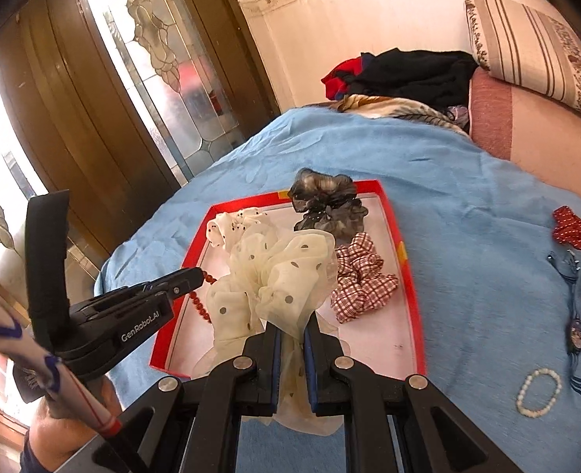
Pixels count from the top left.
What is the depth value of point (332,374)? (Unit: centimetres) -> 7 cm
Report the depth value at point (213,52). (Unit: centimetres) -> 74 cm
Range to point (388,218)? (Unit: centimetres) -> 28 cm
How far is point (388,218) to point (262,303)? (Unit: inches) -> 9 in
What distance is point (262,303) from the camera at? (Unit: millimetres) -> 110 mm
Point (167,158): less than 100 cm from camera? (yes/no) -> yes
